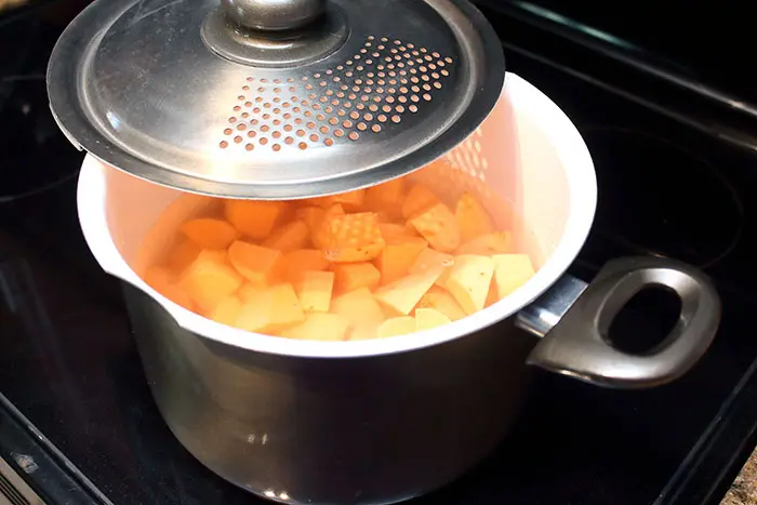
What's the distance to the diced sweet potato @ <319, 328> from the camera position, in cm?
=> Somewhere near 56.5 centimeters.
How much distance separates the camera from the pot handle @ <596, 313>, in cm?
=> Maybe 49.3 centimeters.
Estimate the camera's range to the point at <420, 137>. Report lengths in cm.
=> 52.9 centimeters or so.
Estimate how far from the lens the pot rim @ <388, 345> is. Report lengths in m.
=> That's 0.488 meters.
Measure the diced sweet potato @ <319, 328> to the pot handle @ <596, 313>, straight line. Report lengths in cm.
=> Roughly 13.2 centimeters in a straight line.
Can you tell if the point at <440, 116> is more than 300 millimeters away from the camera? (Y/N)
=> Y.
